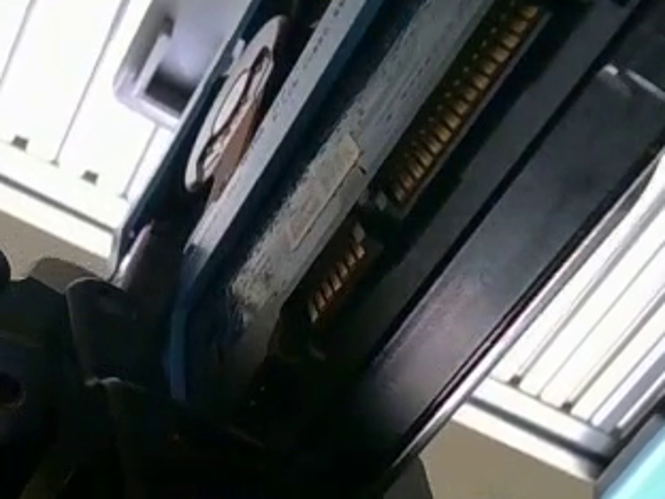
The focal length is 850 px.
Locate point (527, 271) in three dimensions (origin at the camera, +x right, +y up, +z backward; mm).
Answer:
(22, -3, -101)

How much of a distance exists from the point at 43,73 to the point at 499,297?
36.6 centimetres

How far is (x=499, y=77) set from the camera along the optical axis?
0.328 feet

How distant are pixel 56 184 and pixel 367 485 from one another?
14.51 inches

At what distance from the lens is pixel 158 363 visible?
0.382 ft

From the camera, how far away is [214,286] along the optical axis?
134 mm

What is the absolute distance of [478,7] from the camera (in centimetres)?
10.3

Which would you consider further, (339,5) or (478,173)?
(339,5)

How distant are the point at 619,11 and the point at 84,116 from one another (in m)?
0.370

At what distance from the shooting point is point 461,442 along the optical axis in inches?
63.55

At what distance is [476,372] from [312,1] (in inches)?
3.45

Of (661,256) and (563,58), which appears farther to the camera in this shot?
(661,256)

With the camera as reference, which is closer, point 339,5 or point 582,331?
point 339,5

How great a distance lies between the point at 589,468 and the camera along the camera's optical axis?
55.2 centimetres

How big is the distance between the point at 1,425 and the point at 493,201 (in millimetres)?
66

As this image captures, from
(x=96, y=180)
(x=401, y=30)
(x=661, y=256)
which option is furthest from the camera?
(x=661, y=256)

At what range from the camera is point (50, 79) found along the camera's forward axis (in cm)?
41.8

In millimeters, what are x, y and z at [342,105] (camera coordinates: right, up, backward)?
(1, 20, -124)

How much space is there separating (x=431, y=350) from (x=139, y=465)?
3.9 centimetres

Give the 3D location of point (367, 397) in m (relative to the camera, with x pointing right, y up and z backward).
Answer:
(0.004, -0.019, -0.107)

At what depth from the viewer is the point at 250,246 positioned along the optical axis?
0.130 metres

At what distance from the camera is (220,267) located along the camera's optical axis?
5.30 inches

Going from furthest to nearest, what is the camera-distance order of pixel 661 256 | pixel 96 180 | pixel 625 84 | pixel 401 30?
pixel 661 256, pixel 96 180, pixel 401 30, pixel 625 84
